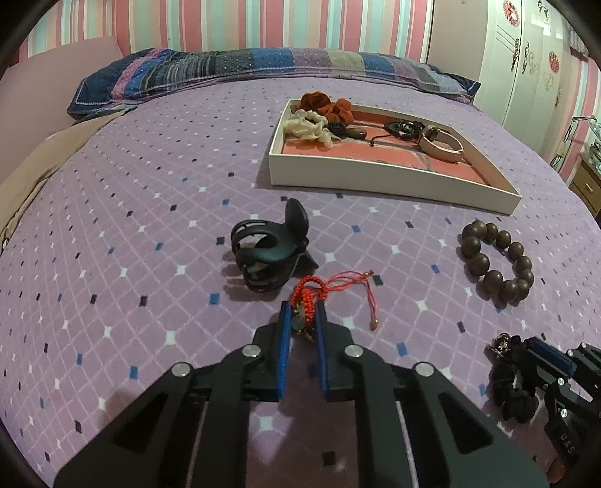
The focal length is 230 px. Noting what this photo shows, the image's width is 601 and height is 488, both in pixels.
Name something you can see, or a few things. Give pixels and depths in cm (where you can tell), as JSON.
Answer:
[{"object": "red cord bracelet", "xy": [306, 295]}, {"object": "white tray", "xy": [376, 180], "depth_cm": 21.1}, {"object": "wardrobe", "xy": [526, 56]}, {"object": "patterned pillow", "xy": [225, 71], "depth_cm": 70.7}, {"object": "pink strap watch", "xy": [441, 141], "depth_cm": 32.1}]

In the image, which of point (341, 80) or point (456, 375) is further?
point (341, 80)

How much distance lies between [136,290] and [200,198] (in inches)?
4.33

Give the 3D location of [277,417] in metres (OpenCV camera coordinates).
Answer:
(-0.012, 0.085, 0.092)

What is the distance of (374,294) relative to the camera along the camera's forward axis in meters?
0.143

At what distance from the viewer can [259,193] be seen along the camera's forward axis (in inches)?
8.46

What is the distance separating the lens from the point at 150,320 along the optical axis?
121 millimetres

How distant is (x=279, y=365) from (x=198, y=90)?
91.8cm

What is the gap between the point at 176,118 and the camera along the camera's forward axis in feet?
1.346

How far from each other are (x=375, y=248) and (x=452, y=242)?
8.3 centimetres

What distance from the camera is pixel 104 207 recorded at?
19.8 cm

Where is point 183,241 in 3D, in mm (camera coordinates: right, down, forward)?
(-93, -3, 168)

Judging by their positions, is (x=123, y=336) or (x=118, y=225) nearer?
(x=123, y=336)

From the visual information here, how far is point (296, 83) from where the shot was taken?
25.73 inches

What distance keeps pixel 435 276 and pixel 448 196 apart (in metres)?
0.116

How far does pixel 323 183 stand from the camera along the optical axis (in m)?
0.217

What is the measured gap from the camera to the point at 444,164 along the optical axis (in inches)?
11.41

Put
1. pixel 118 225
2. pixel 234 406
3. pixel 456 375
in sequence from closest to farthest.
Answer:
pixel 234 406 → pixel 456 375 → pixel 118 225
